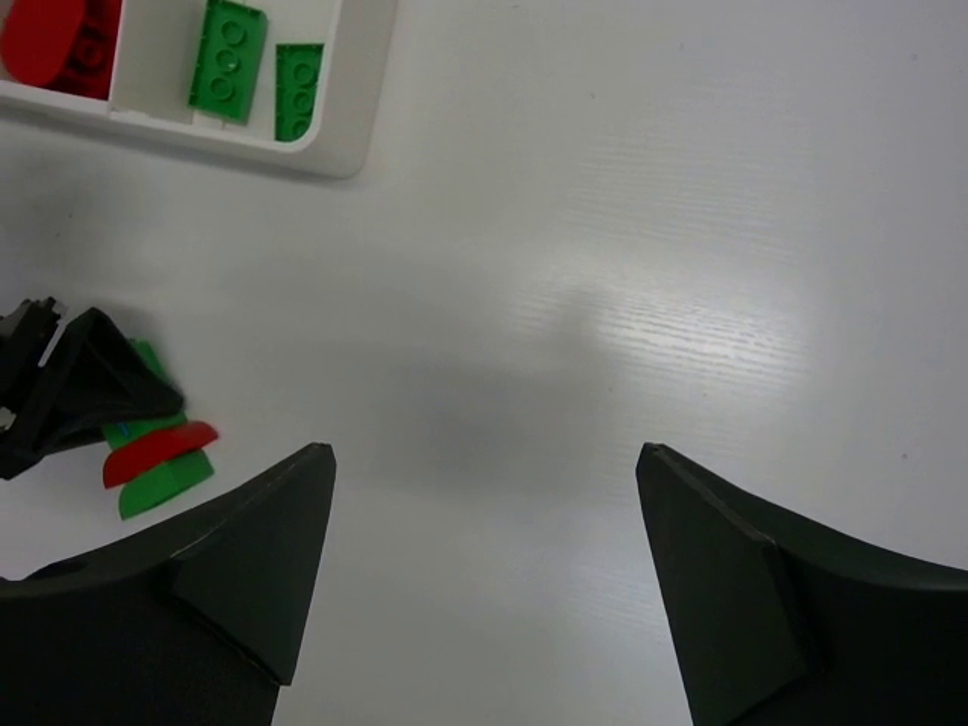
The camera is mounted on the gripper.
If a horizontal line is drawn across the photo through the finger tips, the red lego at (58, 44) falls above it.
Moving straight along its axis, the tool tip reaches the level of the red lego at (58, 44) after 25 cm.
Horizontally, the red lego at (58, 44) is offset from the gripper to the left.
